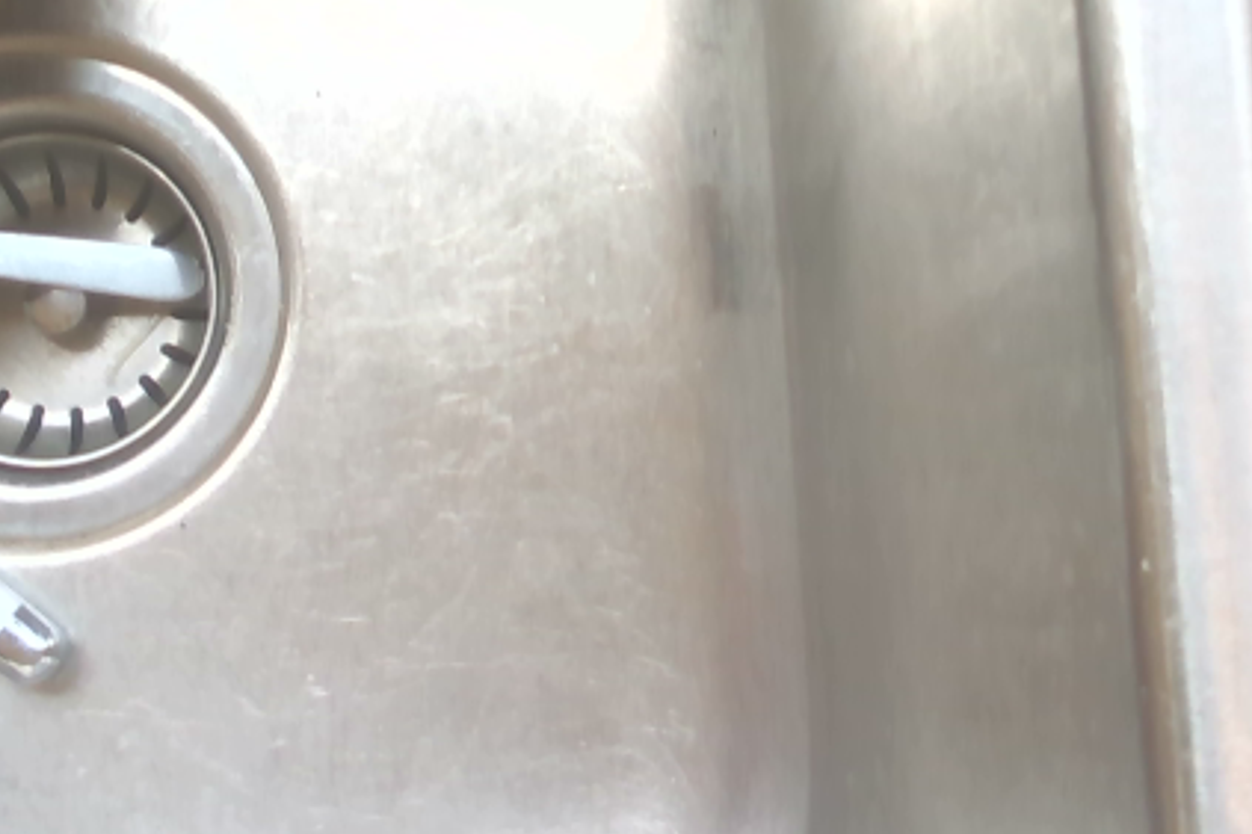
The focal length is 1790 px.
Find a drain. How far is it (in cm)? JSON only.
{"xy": [28, 377], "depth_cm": 39.2}
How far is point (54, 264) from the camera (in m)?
0.386
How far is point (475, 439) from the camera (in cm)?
38.8
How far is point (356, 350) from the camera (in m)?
0.389
